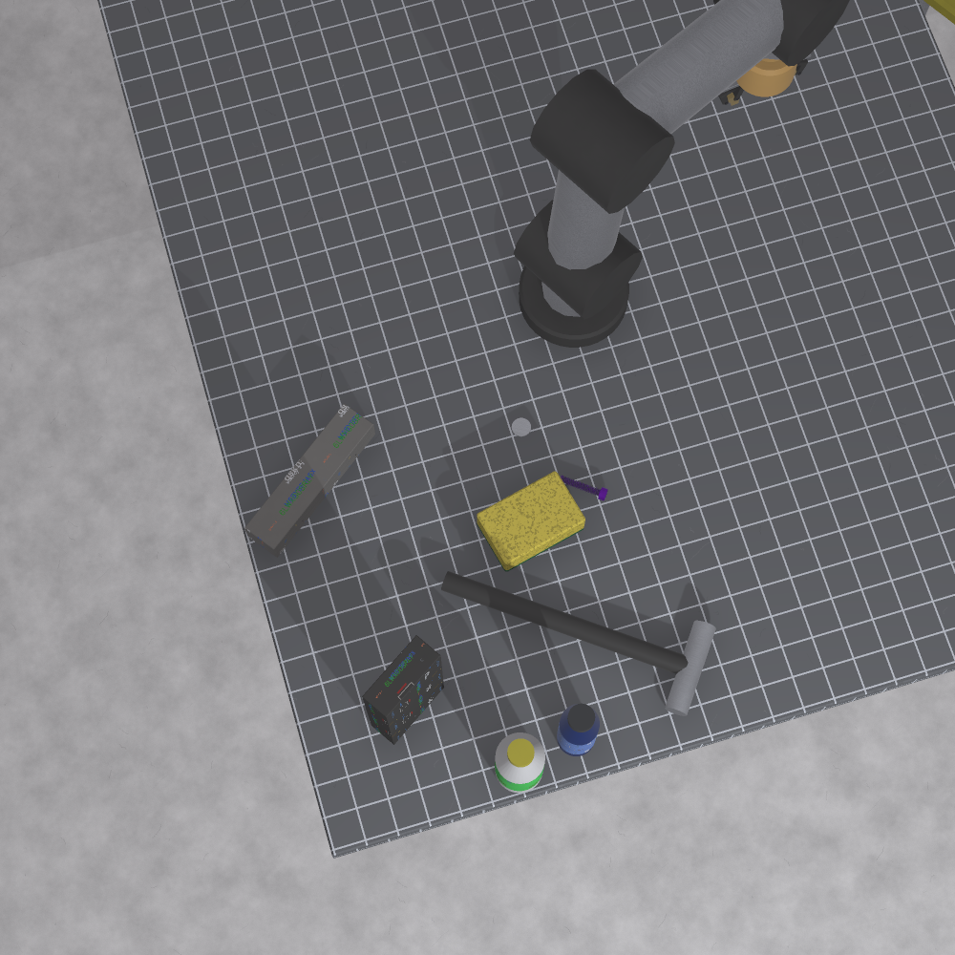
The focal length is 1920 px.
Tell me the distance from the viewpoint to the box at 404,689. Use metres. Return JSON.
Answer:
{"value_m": 2.06}
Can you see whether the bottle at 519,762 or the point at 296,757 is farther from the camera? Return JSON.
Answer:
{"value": "point at 296,757"}
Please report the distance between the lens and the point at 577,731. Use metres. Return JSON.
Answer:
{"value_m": 2.11}
